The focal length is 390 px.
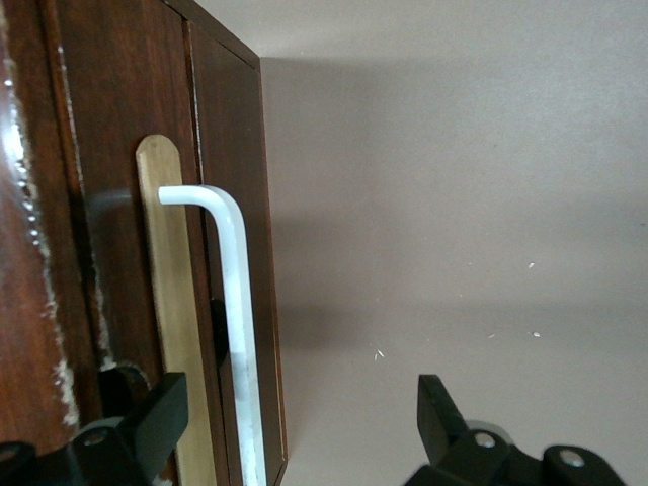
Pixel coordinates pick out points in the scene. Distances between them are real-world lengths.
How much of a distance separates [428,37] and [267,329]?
0.803ft

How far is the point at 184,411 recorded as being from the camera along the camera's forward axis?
0.15 meters

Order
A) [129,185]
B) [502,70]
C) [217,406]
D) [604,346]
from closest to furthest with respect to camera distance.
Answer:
[129,185] → [217,406] → [502,70] → [604,346]

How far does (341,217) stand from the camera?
1.012 feet

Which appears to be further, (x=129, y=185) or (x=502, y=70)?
(x=502, y=70)

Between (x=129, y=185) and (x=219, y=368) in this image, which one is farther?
(x=219, y=368)

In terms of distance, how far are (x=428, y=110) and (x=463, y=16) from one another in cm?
6.5

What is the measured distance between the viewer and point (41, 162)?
0.11m

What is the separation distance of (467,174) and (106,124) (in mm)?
235

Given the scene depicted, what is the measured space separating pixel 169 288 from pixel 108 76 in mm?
82

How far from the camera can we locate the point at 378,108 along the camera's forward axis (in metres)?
0.29

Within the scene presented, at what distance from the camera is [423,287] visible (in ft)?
1.01

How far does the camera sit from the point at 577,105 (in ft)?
0.87

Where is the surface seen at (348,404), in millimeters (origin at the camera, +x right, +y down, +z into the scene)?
(19, 136, 338)

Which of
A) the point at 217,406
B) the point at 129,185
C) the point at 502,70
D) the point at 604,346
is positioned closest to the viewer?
the point at 129,185

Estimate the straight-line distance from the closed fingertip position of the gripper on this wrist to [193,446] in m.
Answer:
0.06

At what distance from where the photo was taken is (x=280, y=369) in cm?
34.1

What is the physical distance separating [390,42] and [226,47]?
0.386ft

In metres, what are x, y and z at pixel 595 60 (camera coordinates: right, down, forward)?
(0.179, -0.124, 0.259)

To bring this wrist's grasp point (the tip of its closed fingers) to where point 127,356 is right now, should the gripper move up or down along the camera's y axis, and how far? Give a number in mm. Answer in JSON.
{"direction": "up", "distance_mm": 22}

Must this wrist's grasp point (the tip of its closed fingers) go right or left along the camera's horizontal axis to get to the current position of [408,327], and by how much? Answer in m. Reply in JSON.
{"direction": "right", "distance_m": 0.076}

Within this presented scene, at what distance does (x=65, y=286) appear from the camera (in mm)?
117

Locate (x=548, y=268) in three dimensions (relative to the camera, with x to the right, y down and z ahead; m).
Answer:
(0.164, 0.016, 0.289)

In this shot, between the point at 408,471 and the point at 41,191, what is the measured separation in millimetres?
348

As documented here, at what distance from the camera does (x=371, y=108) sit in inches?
11.39

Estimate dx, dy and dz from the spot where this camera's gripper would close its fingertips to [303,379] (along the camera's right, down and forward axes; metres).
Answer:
(-0.011, 0.053, 0.177)

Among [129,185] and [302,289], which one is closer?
[129,185]
